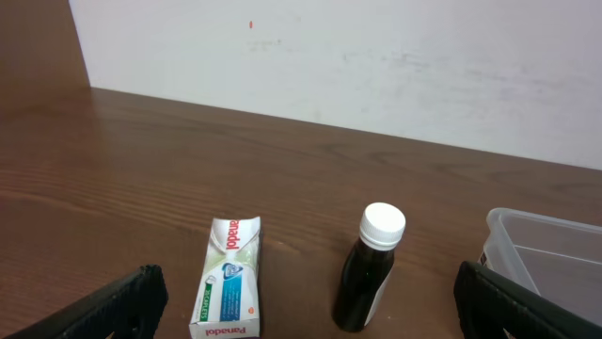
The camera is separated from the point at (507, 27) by 49.8 cm.
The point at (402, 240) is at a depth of 36.3 cm.
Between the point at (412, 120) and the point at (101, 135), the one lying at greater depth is the point at (412, 120).
